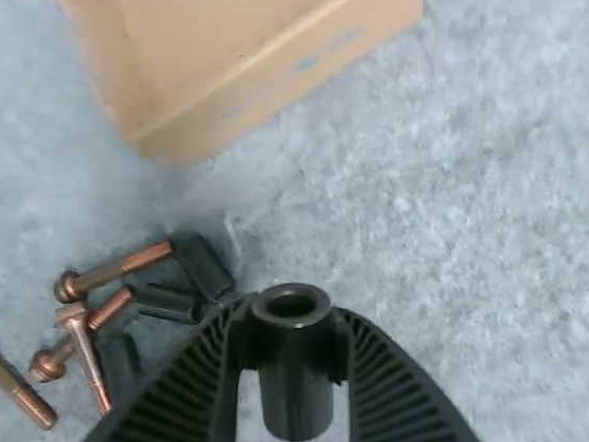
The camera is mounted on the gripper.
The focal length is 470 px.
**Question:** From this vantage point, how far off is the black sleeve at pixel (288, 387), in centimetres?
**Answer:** 11.8 cm from the camera.

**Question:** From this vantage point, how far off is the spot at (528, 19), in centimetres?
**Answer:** 22.1 cm from the camera.

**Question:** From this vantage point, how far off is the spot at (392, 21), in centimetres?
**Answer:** 22.4 cm from the camera.

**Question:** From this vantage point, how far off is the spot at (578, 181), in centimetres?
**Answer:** 20.5 cm from the camera.

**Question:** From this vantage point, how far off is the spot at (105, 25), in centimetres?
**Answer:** 26.1 cm from the camera.

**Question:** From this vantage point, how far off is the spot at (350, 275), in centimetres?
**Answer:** 23.4 cm from the camera.

